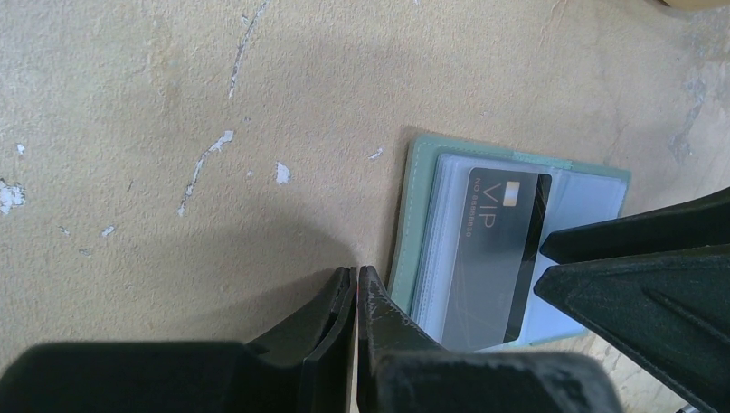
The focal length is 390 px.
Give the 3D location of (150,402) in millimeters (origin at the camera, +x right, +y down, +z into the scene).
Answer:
(-16, 15, 30)

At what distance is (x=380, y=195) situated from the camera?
0.153 meters

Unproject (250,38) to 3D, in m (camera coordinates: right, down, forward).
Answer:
(-0.035, -0.051, 0.120)

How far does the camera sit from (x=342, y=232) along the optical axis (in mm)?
148

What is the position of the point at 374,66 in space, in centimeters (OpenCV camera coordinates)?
(0.3, -5.0, 14.0)

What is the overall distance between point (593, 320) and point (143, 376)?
153 mm

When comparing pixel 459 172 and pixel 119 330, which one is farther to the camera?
pixel 459 172

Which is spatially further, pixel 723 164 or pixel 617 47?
pixel 723 164

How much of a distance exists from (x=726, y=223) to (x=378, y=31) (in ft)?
0.532

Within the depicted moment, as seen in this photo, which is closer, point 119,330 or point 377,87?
point 119,330

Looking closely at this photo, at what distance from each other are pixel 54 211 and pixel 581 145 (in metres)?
0.225

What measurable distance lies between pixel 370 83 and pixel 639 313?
0.126m

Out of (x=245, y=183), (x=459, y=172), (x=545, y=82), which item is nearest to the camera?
(x=245, y=183)

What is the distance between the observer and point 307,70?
0.130 m

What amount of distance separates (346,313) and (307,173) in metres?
0.056

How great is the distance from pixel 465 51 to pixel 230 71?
3.65 inches

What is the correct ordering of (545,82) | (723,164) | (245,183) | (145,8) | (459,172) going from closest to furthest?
(145,8)
(245,183)
(459,172)
(545,82)
(723,164)

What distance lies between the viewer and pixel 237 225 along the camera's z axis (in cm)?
13.0

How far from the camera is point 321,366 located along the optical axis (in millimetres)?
60

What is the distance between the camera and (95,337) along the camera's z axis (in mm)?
117

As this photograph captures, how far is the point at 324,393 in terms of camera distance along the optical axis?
6.2cm

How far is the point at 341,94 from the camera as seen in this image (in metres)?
0.137

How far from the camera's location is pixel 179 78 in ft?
0.372
